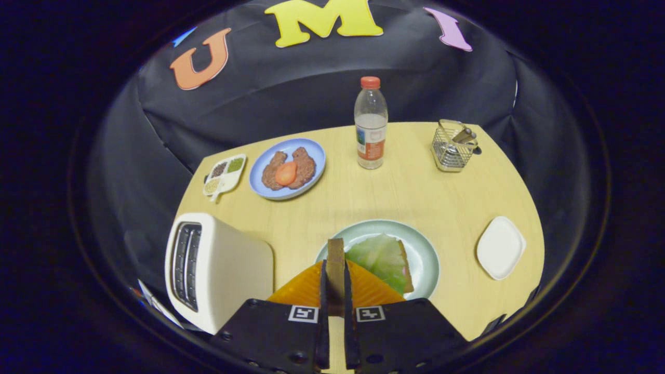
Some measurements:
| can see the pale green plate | YES |
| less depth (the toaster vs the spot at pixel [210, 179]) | The toaster |
